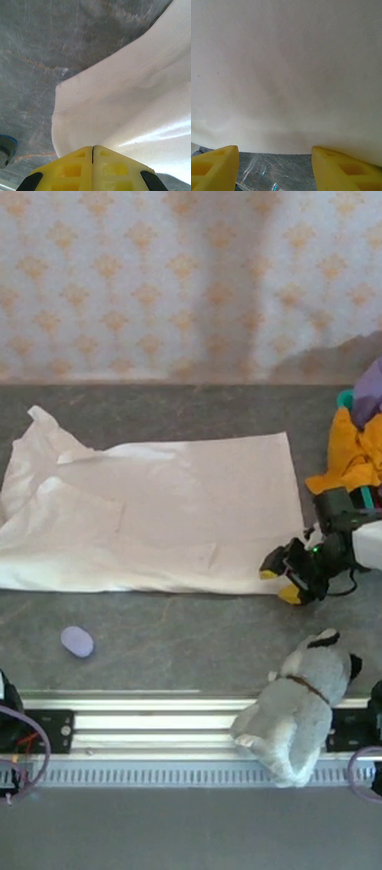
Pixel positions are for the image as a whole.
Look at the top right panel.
> Gripper pointing at the hem seen at 274,150 with under 1 cm of offset from its axis?
(A) No
(B) Yes
A
> the depth at the hem seen at 274,150?
(A) 24 cm
(B) 13 cm
(C) 46 cm
B
